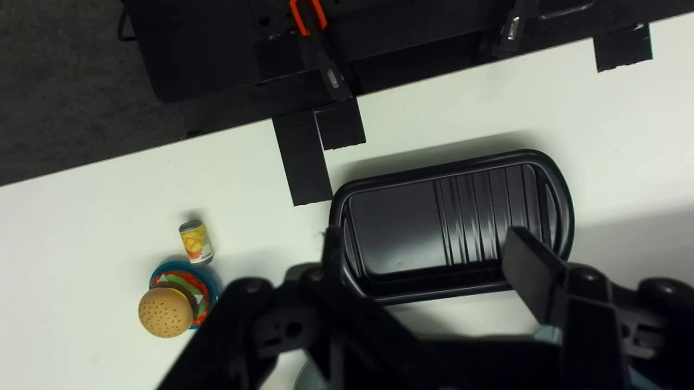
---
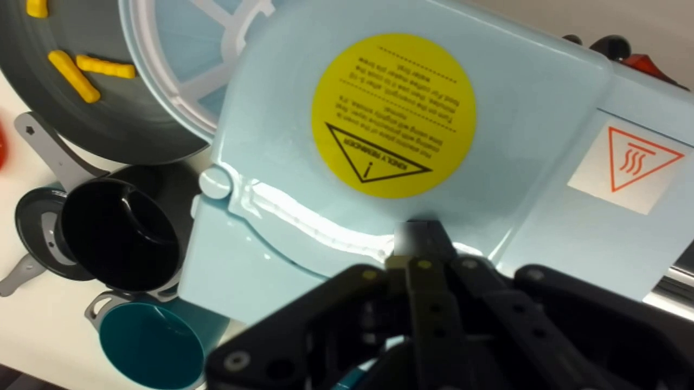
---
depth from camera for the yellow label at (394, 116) That's 156 mm.
